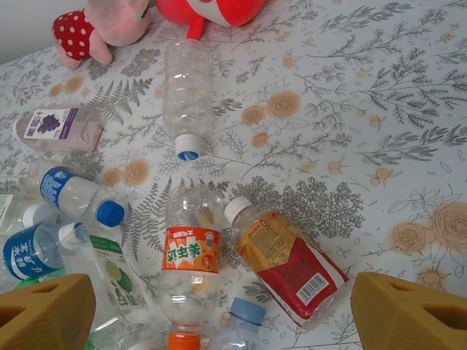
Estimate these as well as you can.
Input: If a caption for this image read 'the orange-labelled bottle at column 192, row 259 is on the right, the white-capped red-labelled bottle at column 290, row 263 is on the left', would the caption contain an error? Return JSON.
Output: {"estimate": "yes"}
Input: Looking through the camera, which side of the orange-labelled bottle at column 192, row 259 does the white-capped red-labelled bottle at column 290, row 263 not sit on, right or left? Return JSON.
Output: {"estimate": "left"}
